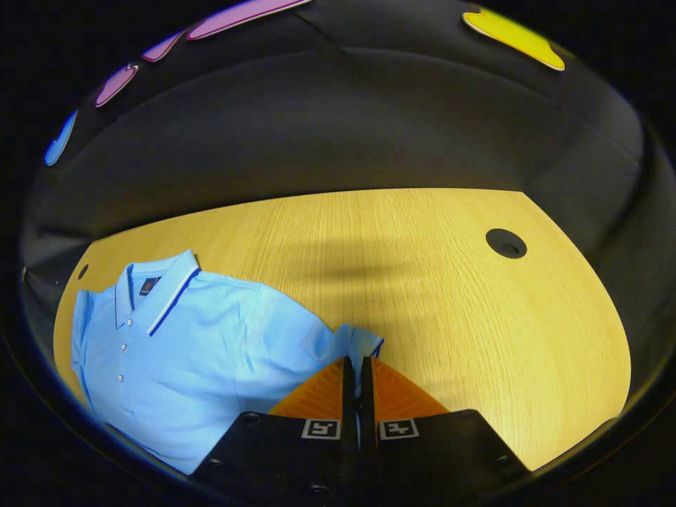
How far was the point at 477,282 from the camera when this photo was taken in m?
0.19

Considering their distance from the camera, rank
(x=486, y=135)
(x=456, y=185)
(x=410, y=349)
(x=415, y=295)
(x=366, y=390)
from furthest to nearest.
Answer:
(x=456, y=185)
(x=486, y=135)
(x=415, y=295)
(x=410, y=349)
(x=366, y=390)

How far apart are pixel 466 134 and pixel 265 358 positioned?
36.4 centimetres

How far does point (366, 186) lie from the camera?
31.9 cm

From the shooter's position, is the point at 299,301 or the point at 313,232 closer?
the point at 299,301

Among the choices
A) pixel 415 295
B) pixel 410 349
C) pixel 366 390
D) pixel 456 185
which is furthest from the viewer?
pixel 456 185

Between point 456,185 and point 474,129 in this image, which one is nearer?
point 474,129

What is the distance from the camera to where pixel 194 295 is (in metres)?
0.21

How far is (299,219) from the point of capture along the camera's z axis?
29.1 cm

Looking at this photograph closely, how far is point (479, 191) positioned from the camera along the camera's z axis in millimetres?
309

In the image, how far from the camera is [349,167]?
289mm

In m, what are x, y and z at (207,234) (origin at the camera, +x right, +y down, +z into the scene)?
(-0.195, -0.032, 0.296)

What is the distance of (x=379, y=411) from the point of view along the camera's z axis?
73 mm

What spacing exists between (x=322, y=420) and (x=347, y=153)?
0.30 meters

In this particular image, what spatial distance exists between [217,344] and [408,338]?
16.6 centimetres

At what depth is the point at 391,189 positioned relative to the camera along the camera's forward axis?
325 mm

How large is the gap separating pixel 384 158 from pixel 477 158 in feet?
0.46

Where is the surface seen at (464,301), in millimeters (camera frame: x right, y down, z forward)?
(113, 48, 176)

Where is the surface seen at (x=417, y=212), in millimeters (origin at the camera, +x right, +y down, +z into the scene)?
(104, -62, 277)

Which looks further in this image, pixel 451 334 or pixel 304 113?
pixel 304 113

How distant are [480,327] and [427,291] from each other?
6.2 cm

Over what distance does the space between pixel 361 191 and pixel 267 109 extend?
0.19 meters

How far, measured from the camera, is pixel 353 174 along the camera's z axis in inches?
11.83
